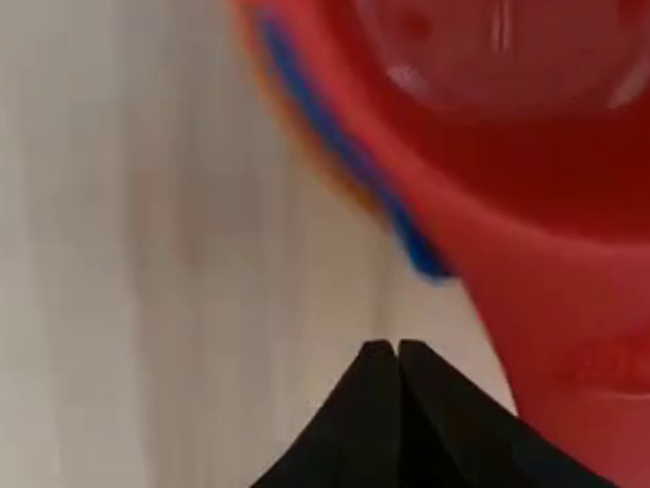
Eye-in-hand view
The z-distance from the camera to the point at <442, 284> is 0.14 m.
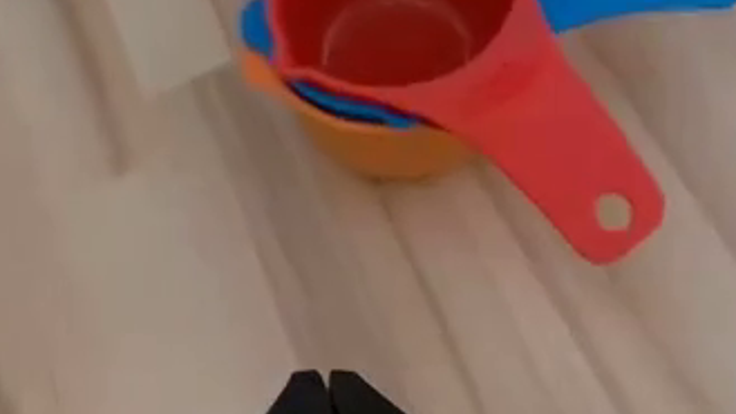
The z-distance from the camera to the point at <215, 336> is 0.26 m.
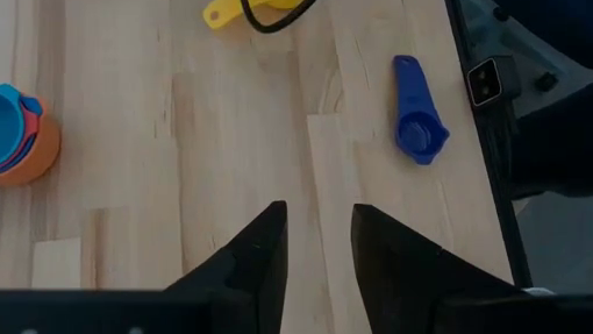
The z-distance from the camera to the point at <231, 114> is 0.40 m.
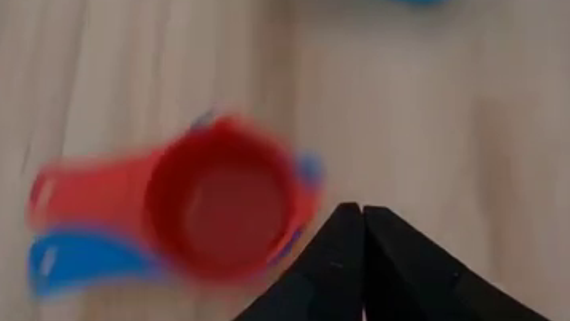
The z-distance from the camera to the point at <406, 237> is 0.09 m.
